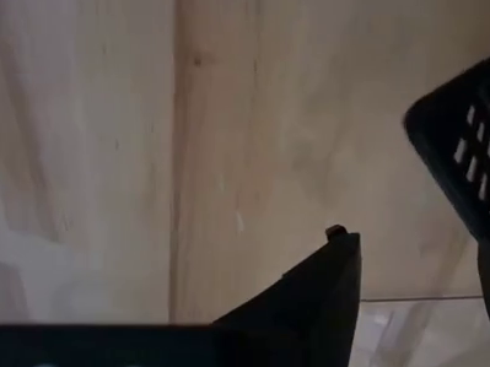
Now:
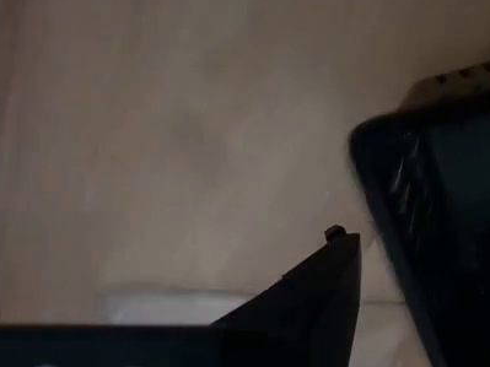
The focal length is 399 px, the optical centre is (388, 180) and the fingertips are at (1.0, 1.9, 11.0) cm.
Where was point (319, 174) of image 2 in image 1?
[416, 178]
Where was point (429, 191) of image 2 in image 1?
out of view
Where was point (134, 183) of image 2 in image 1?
[275, 210]
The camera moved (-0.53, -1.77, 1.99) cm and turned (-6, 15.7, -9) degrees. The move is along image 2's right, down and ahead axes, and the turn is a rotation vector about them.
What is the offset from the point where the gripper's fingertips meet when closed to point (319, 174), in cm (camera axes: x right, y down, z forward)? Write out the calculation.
In image 1: (416, 178)
Lens distortion: small
Corrected for the turn = (416, 178) rotated by (6, -15.7, 9) degrees = (309, 131)
Parallax in y = 131 - 174 = -43 px
Pixels from centre = 131 - 180 = -49 px
Depth = (focal length * move down - pixels from centre * move ahead) / parallax = (399 * (-1.77) - (-49) * 1.99) / (-43) = (-706.23 - (-97.51)) / (-43) = -608.72 / (-43) = 14.2 cm
Right of the camera = (x - centre x) * depth / focal length = (319 - 388) * 14.2 / 399 = -2.5 cm
Down from the camera = (y - centre y) * depth / focal length = (174 - 180) * 14.2 / 399 = -0.2 cm
Offset = (right, down, depth) - fingertips = (-2.5, -0.2, 14.2) - (1.0, 1.9, 11.0) = (-3.5, -2.1, 3.2) cm
Is that point where the fingertips would close? no
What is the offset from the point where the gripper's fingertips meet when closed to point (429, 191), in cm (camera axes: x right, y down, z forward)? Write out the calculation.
In image 1: out of view, so can't triangulate
Estimated depth ~ 12.4 cm
Right of the camera = (x - centre x) * depth / focal length = (429 - 388) * 12.4 / 399 = 1.3 cm
Down from the camera = (y - centre y) * depth / focal length = (191 - 180) * 12.4 / 399 = 0.3 cm
Offset = (right, down, depth) - fingertips = (1.3, 0.3, 12.4) - (1.0, 1.9, 11.0) = (0.3, -1.6, 1.4) cm
Is that point where the fingertips would close? no
